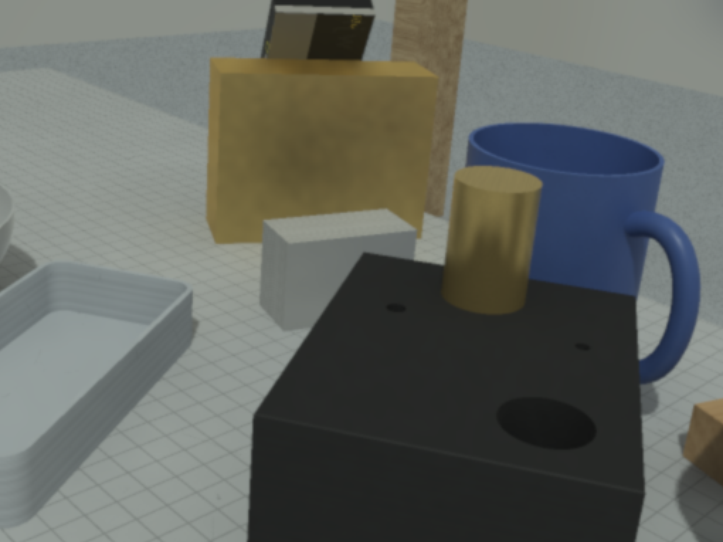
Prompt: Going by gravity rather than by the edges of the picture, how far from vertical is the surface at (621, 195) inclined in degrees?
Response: 0°

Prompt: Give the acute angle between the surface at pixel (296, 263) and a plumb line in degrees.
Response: 0°

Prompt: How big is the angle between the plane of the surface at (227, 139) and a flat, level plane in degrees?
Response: 90°

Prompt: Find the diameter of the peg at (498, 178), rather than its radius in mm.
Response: 30 millimetres

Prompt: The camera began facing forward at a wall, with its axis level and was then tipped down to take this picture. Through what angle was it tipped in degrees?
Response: 23°

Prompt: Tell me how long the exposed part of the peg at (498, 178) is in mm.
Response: 44 millimetres

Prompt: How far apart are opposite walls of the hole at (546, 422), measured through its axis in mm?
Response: 28 millimetres

